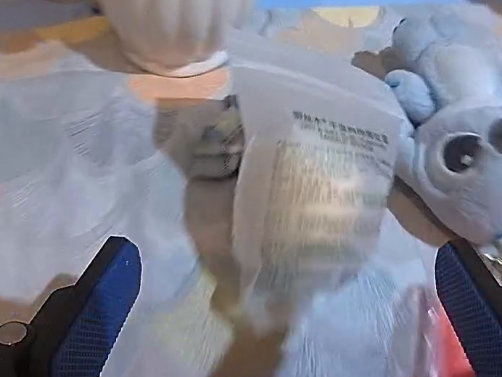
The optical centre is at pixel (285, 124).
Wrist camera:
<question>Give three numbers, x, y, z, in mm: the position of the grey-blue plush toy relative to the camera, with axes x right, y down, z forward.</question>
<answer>(81, 15, 179)</answer>
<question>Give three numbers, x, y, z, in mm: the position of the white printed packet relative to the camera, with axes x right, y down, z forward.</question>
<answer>(14, 1, 156)</answer>
